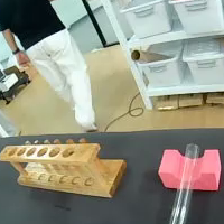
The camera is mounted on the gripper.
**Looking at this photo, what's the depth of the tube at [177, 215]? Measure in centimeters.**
26.4 centimeters

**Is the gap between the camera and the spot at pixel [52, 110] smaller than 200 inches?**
yes

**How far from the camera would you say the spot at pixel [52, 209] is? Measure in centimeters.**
38.1 centimeters

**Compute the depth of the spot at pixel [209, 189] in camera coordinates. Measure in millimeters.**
290 millimeters

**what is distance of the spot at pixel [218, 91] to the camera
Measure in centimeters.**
161.6 centimeters

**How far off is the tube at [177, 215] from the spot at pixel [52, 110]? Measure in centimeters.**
252.9 centimeters

